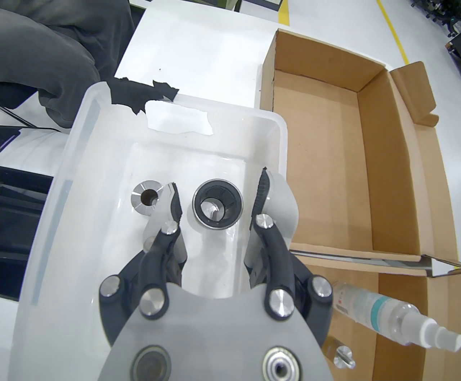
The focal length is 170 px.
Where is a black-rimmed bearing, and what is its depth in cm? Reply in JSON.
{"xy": [216, 201], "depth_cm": 20.7}
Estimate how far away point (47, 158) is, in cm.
43.5
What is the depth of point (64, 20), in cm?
39.0
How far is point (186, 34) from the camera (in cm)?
31.6
